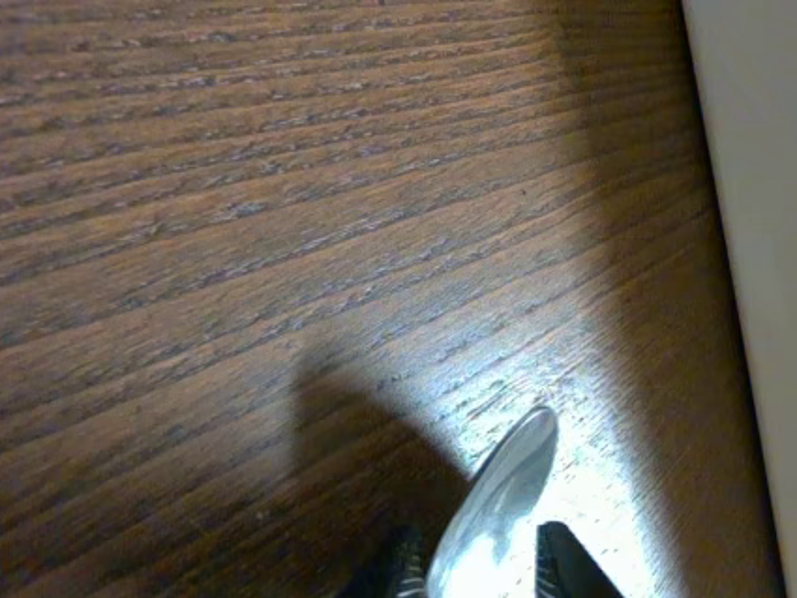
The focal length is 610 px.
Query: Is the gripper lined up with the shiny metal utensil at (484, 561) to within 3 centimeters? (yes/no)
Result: Yes
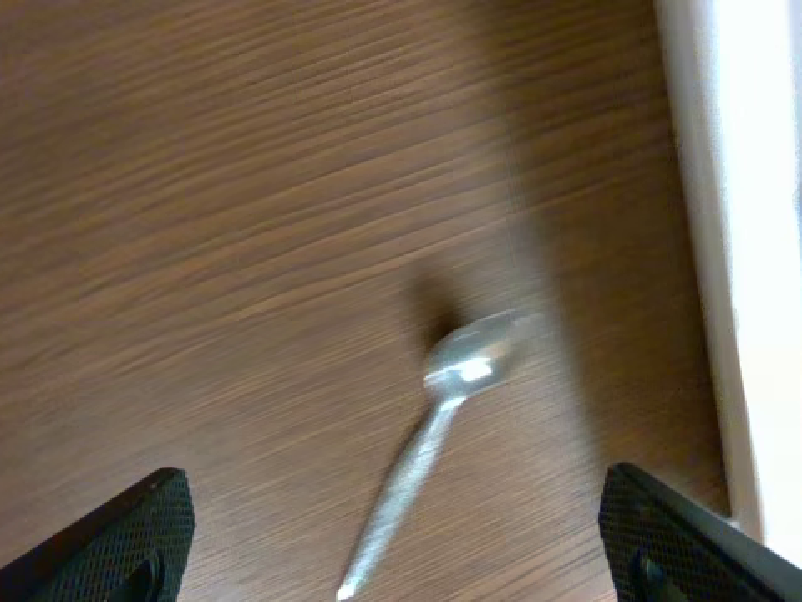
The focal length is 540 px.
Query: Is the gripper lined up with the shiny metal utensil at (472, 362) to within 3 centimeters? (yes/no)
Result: No
